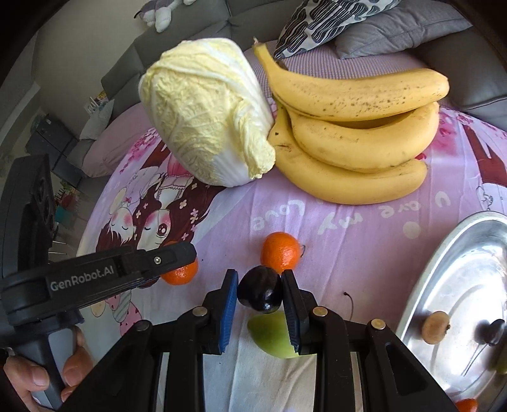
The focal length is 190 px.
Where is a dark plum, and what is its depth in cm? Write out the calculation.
Pixel: (260, 294)
Edges: (252, 309), (272, 268)
Size in pixels = √((272 − 252)² + (309 − 268)²) = 46 px
Real size ≈ 2.9 cm
Distance from the camera = focal length × real size ÷ size in pixels = 190 × 2.9 ÷ 46 = 12.0 cm
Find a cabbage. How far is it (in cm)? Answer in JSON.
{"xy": [206, 111], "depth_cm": 11.5}
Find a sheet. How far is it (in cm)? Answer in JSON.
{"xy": [349, 228], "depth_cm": 16.5}
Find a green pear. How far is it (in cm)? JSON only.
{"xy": [276, 336], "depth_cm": 12.6}
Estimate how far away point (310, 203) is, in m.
0.189
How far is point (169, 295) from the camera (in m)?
0.208
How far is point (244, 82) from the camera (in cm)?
11.7
